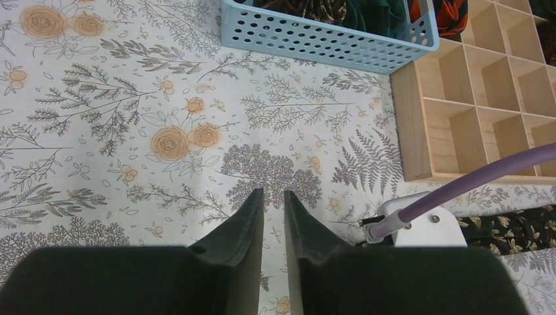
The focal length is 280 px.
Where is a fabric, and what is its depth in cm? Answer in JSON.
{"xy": [516, 232], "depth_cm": 45.0}
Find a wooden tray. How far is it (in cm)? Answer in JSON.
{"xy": [469, 103], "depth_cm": 43.7}
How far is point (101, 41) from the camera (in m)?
0.310
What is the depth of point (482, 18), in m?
0.522
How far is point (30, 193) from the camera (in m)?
0.259
